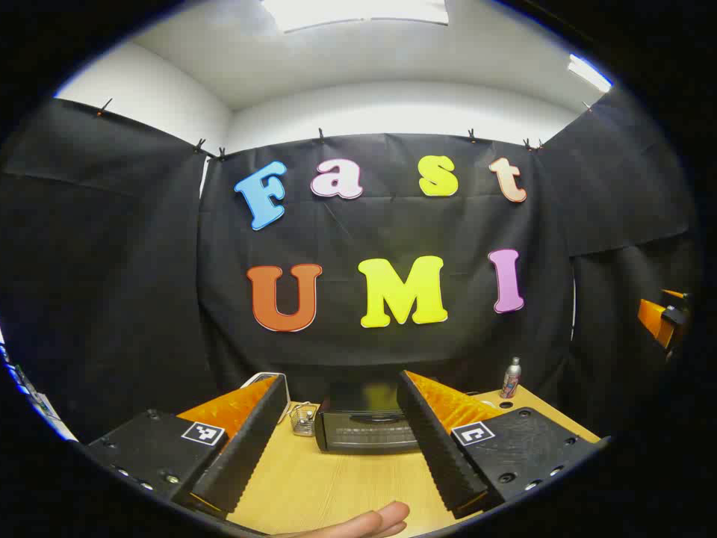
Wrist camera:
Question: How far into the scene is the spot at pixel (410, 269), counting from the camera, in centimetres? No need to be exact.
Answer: Roughly 94 centimetres

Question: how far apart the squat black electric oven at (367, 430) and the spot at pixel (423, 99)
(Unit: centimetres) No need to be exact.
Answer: Roughly 221 centimetres

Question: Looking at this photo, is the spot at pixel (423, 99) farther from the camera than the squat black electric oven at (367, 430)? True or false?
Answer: True

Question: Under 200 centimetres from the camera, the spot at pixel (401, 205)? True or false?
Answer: True

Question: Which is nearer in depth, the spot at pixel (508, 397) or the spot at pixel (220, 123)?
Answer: The spot at pixel (508, 397)

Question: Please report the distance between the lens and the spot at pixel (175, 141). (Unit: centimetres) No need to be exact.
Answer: Roughly 69 centimetres

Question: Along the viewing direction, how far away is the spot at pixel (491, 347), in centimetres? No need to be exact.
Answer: Roughly 87 centimetres

